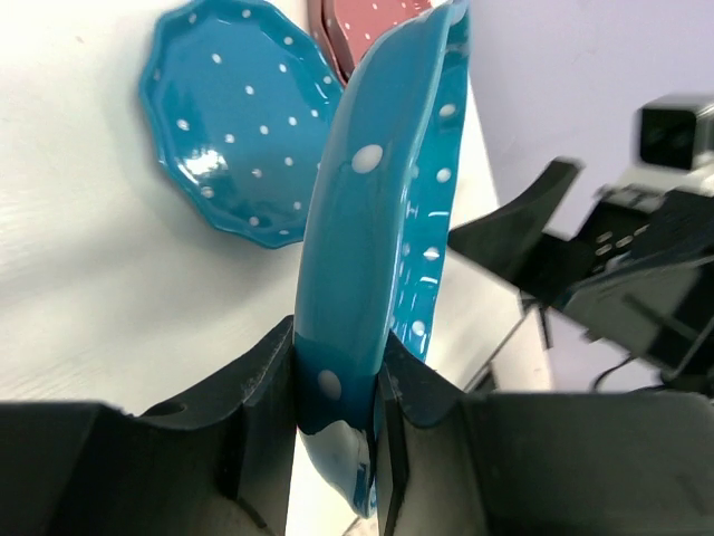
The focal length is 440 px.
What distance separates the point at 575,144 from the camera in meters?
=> It's about 0.628 m away.
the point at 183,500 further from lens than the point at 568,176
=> No.
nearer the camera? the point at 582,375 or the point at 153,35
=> The point at 153,35 sits closer.
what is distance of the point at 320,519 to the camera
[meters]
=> Looks like 0.396 m.
